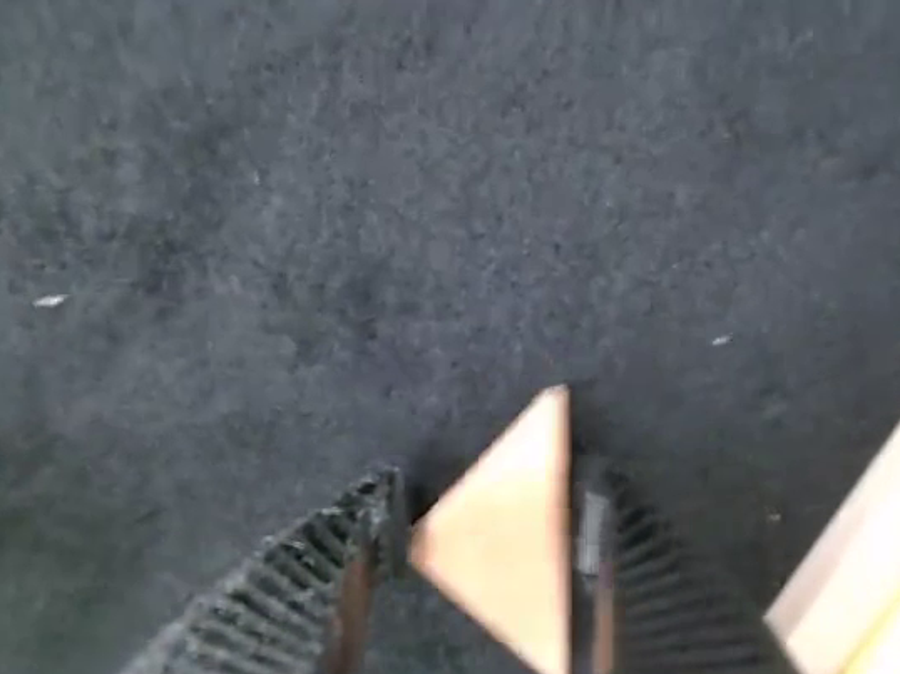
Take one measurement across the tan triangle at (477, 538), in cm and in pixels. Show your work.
True size ≈ 2.5 cm
Opposite edges: (414, 538), (567, 538)
Size in pixels = 567 - 414 = 153 px
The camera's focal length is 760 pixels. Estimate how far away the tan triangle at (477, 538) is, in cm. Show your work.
Depth = focal length * true size / size in pixels = 760 * 2.5 / 153 = 12.4 cm
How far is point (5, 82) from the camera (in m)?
0.117
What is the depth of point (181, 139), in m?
0.116
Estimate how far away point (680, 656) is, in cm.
8.9
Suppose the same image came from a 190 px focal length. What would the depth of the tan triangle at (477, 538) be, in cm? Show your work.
Depth = focal length * true size / size in pixels = 190 * 2.5 / 153 = 3.1 cm
